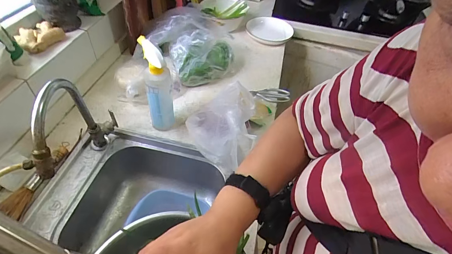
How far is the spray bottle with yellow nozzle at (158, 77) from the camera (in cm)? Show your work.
Edge pixels: (147, 39), (163, 131)
Real span ≈ 23.8 cm
Span in the image = √((163 - 147)² + (131 - 39)²) = 93 px
Focal length ≈ 270 px
Depth = focal length × real span / span in the image = 270 × 23.8 / 93 = 69.1 cm
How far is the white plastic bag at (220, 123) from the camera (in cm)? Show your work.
Edge pixels: (195, 146), (254, 97)
Real span ≈ 19.7 cm
Span in the image = √((254 - 195)² + (146 - 97)²) = 77 px
Depth = focal length × real span / span in the image = 270 × 19.7 / 77 = 69.1 cm
